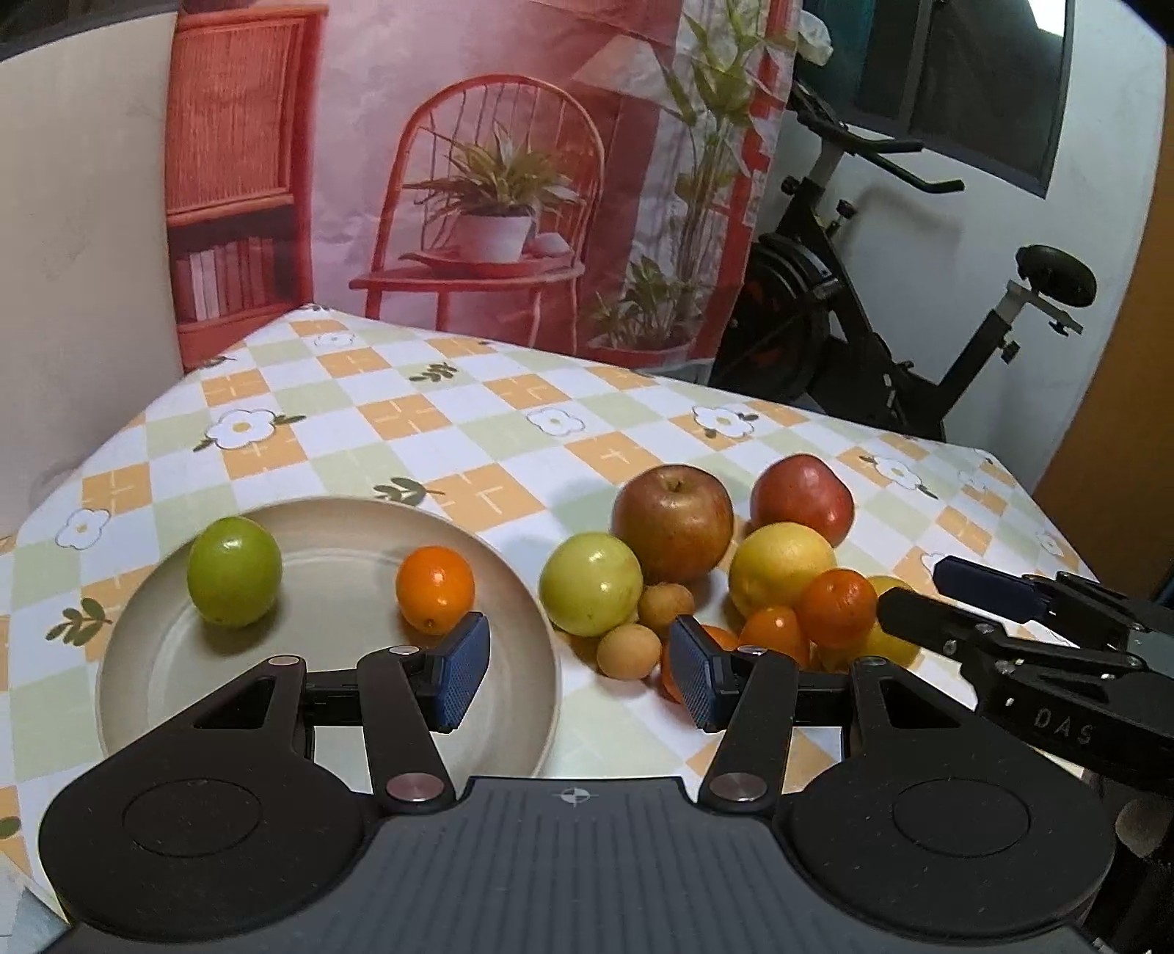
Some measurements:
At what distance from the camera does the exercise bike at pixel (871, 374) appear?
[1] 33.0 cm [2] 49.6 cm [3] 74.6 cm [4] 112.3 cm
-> [4]
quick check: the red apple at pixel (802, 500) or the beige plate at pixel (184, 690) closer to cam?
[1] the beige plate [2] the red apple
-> [1]
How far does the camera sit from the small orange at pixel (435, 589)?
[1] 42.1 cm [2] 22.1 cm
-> [2]
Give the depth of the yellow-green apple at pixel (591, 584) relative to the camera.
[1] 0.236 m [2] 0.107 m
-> [1]
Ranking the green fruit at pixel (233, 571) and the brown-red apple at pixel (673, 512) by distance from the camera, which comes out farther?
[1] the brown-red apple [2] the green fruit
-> [1]
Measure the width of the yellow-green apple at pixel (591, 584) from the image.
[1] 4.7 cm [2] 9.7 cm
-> [1]
